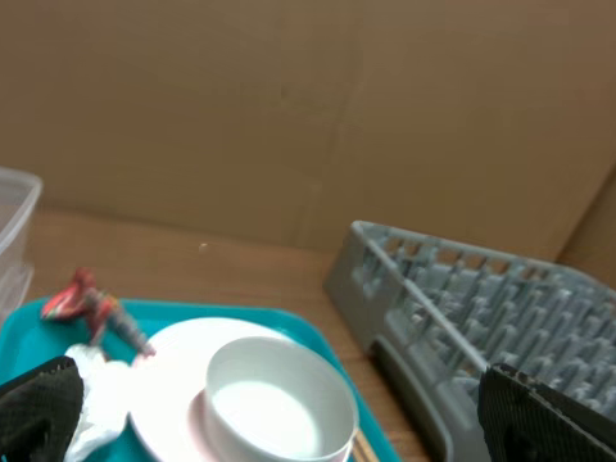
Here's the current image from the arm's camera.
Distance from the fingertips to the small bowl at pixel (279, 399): 29.8 centimetres.
